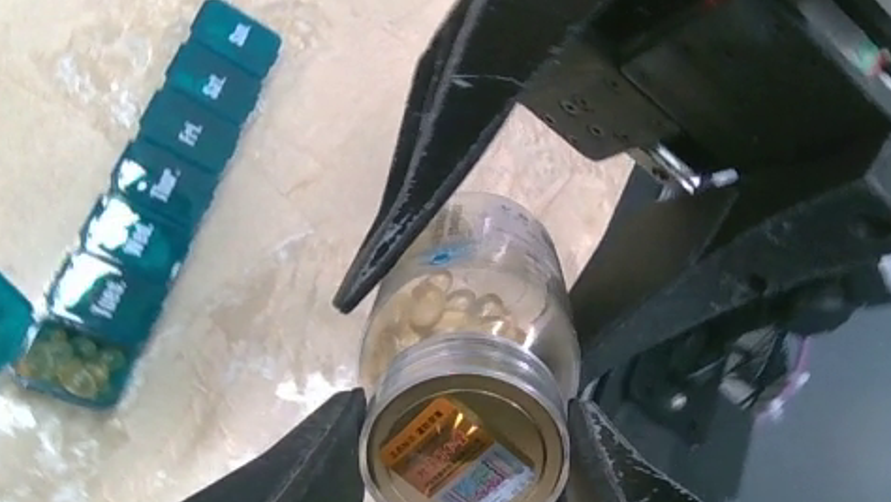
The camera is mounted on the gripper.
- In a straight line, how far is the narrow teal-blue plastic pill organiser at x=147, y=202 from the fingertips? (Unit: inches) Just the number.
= 9
